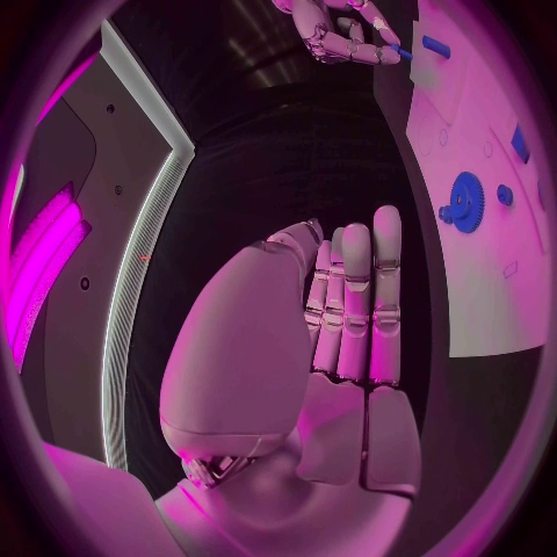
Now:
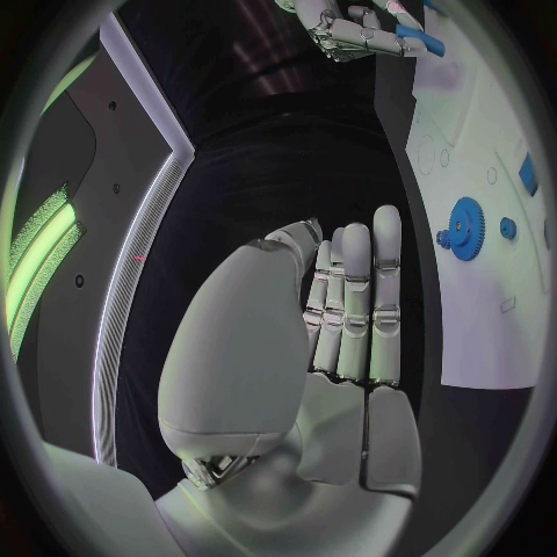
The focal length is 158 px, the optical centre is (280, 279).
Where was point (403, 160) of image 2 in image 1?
[403, 143]
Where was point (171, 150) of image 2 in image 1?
[171, 148]
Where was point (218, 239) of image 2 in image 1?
[222, 232]
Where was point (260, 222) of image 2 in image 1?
[263, 215]
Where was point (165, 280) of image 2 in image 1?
[170, 276]
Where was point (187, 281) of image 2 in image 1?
[192, 276]
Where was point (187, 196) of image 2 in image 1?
[189, 193]
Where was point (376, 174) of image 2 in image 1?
[377, 160]
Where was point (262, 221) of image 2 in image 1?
[266, 211]
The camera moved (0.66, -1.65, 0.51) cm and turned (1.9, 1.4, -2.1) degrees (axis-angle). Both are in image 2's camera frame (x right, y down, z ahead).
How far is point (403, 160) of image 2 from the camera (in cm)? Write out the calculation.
In image 1: (403, 143)
Lens distortion: too large to triangulate
Depth by eye: about 28.0 cm
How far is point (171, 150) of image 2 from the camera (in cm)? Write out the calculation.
In image 1: (171, 148)
Lens distortion: too large to triangulate
Depth by eye: about 112.8 cm
